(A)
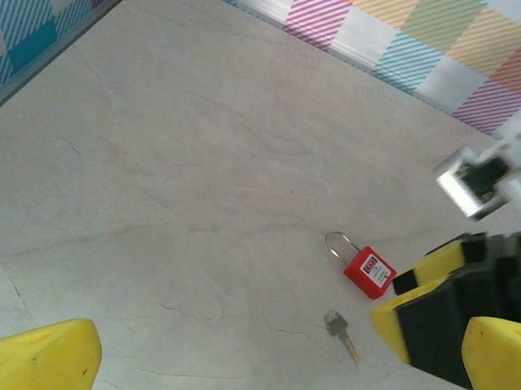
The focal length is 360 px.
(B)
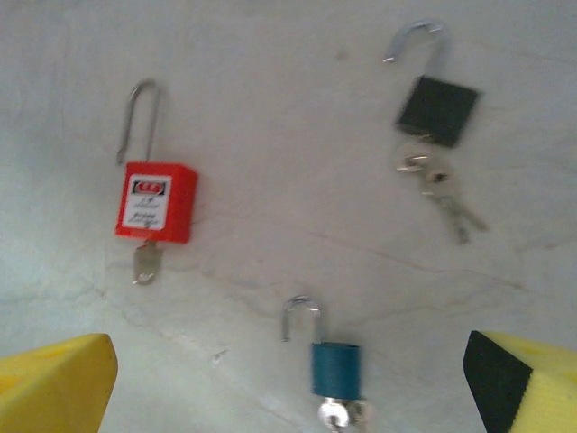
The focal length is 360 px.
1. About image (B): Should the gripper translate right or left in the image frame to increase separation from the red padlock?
Right
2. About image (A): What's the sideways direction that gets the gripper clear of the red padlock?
Left
